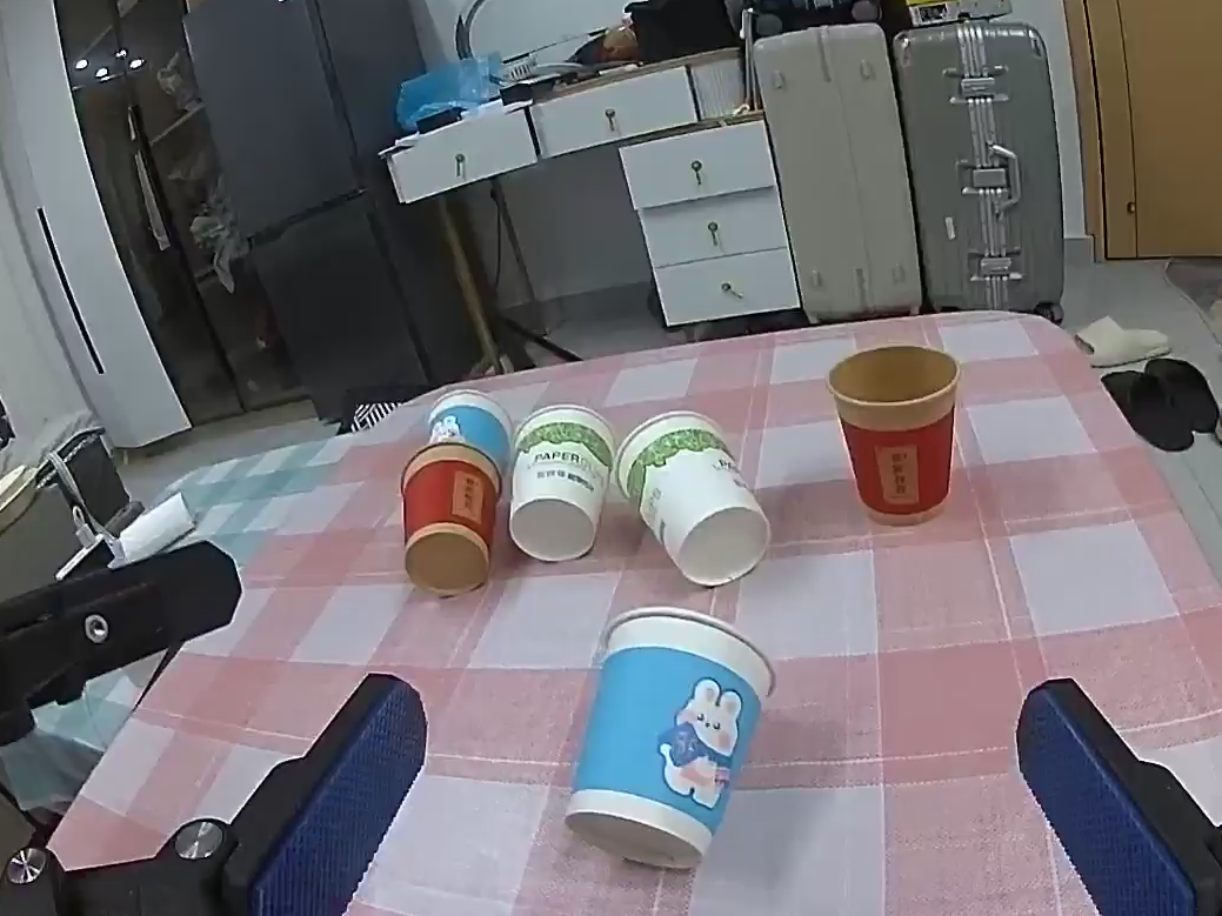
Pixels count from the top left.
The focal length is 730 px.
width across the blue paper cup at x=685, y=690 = 59 millimeters.
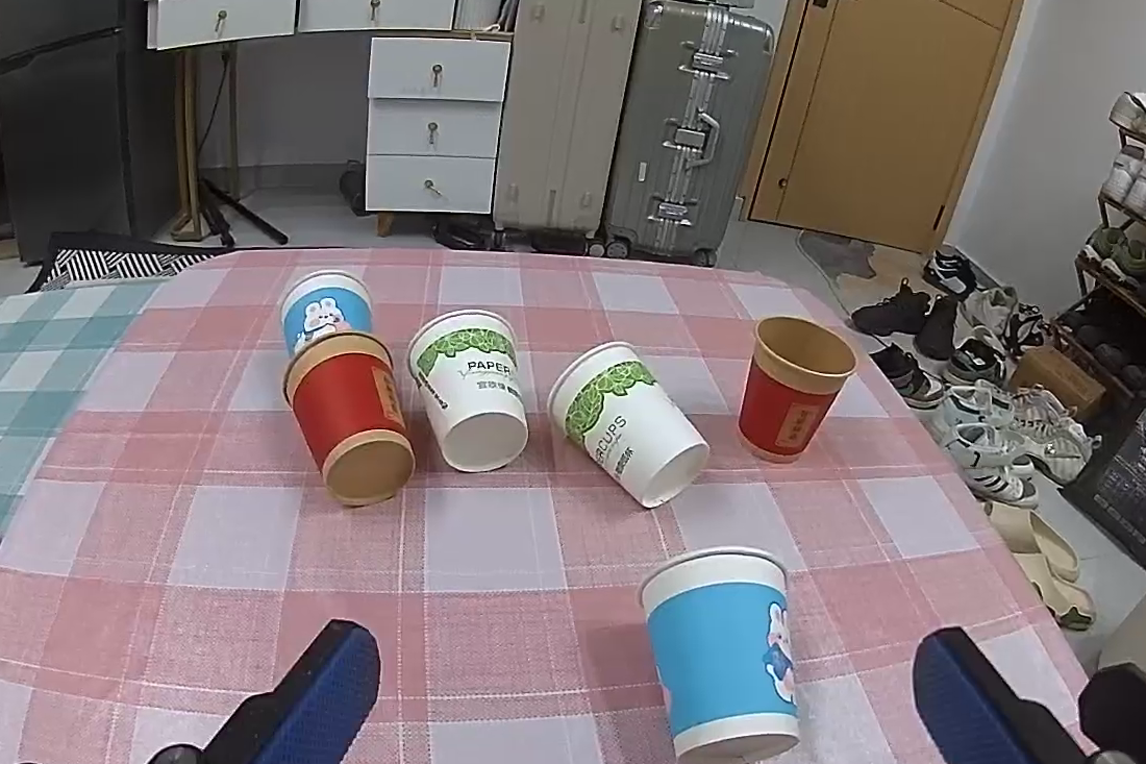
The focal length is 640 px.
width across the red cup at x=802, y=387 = 60 millimeters.
